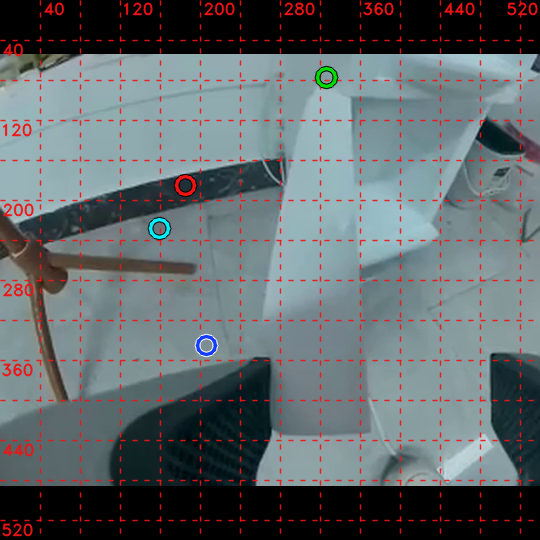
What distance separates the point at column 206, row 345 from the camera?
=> I'd say 0.534 meters.
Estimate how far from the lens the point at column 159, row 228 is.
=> It's about 0.699 meters away.
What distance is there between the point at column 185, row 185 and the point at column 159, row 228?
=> Just about 0.127 meters.
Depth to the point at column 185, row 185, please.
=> 0.675 meters, roughly.
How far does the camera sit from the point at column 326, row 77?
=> It's 0.242 meters away.
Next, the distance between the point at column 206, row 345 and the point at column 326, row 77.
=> Roughly 0.491 meters in a straight line.
